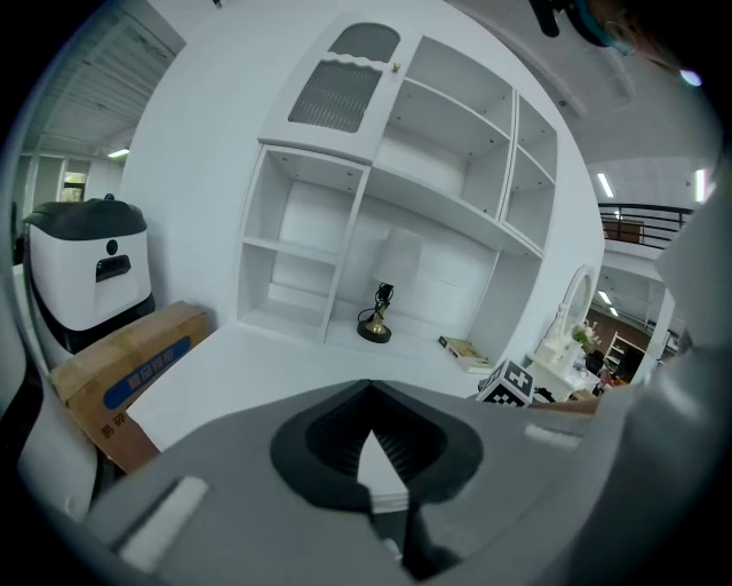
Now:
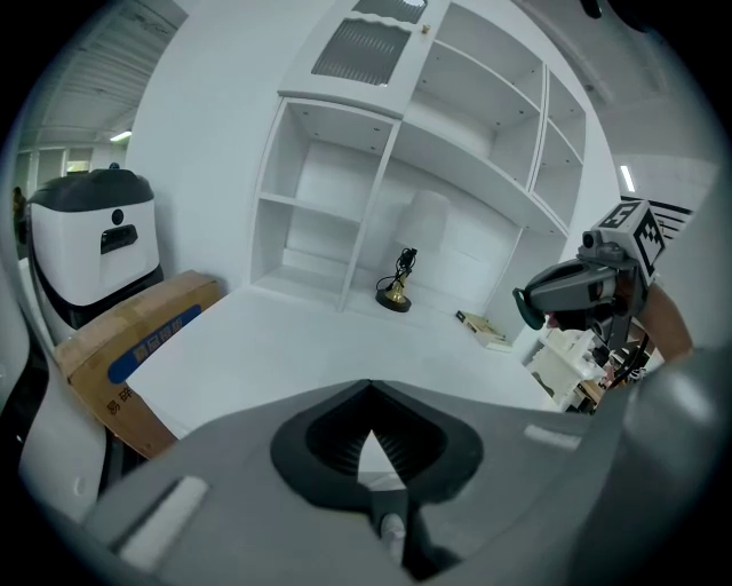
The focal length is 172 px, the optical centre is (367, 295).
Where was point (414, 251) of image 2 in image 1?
[390, 286]
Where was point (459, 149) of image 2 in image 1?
[427, 189]
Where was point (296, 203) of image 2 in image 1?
[277, 246]
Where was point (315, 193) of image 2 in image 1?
[297, 231]
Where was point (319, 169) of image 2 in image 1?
[301, 207]
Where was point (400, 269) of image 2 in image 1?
[379, 302]
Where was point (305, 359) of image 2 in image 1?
[286, 395]
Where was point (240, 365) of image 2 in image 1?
[227, 400]
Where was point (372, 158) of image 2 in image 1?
[349, 197]
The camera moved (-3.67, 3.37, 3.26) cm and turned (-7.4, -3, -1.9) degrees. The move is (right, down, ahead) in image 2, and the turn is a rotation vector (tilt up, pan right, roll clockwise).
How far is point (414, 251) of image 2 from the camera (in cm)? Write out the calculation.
In image 1: (390, 286)
Lens distortion: small
Without the rotation = (390, 286) rotated by (7.4, 3, 1.9) degrees = (400, 264)
Parallax in x = 400 − 414 = -14 px
Pixels from centre = 400 − 367 = 33 px
Depth = (focal length × move right − pixels from centre × move ahead) ÷ parallax = (172 × (-3.67) − 33 × 3.26) ÷ (-14) = (-631.24 − 107.58) ÷ (-14) = -738.82 ÷ (-14) = 52.8 cm
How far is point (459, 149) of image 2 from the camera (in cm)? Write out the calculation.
In image 1: (427, 189)
Lens distortion: too large to triangulate
Depth by eye ≈ 31.1 cm
